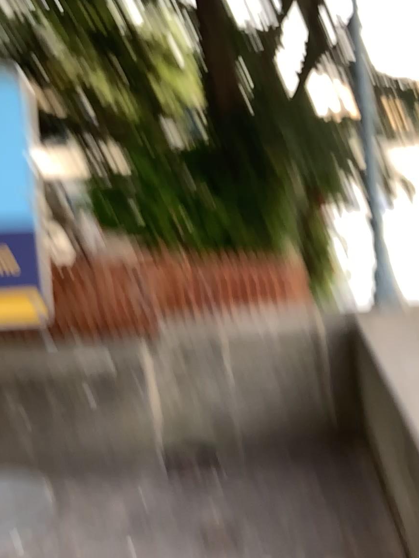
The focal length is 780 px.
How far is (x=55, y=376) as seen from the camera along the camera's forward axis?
460cm

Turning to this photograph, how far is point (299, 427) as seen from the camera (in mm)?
4581

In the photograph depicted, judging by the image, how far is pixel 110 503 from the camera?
13.2 feet

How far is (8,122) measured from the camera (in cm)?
392

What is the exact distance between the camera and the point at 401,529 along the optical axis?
3019 mm

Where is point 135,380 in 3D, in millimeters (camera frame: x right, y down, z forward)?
(-436, 599, 4604)

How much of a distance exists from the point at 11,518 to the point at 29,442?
30.0 inches

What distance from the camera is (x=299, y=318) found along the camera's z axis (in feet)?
14.9

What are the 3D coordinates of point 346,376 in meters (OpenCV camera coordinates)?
(0.78, 0.56, 4.46)

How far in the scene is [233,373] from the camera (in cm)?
456

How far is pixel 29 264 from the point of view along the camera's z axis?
160 inches

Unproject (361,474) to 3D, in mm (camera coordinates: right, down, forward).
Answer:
(777, 1005, 4002)

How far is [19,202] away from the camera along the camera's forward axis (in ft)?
13.1
